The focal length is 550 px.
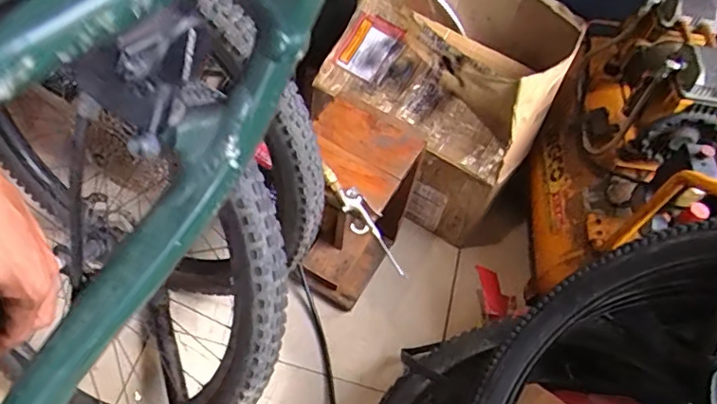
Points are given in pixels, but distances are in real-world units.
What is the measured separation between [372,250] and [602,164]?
531mm

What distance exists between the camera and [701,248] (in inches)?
25.02

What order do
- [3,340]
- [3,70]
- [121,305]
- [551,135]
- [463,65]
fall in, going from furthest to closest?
[551,135] → [463,65] → [3,340] → [121,305] → [3,70]

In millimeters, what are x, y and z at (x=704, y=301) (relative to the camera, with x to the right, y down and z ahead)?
(533, 153, 841)

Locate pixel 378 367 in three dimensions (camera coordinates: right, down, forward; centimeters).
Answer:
(4.3, 34.5, 113.8)

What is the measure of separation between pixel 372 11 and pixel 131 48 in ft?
3.485

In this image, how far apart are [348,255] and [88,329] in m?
0.973

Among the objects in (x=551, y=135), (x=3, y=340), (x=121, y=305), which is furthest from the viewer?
(x=551, y=135)

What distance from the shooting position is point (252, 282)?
0.731m

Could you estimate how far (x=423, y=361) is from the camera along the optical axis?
103.4cm

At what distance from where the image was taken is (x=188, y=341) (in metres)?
1.136

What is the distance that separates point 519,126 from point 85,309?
0.850 m

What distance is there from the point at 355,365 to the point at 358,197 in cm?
43.9

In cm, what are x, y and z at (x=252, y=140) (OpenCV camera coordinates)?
(-4.7, -2.7, 24.4)

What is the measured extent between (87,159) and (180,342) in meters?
0.417

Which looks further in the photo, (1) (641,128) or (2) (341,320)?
(2) (341,320)

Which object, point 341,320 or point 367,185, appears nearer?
point 367,185

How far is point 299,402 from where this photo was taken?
3.561ft

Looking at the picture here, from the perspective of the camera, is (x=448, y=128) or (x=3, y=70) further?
(x=448, y=128)

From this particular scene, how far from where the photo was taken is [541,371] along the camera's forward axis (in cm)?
95.5

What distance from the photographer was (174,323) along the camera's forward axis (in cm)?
114.4

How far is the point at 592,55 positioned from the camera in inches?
42.99

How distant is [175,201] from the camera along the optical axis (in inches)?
9.71
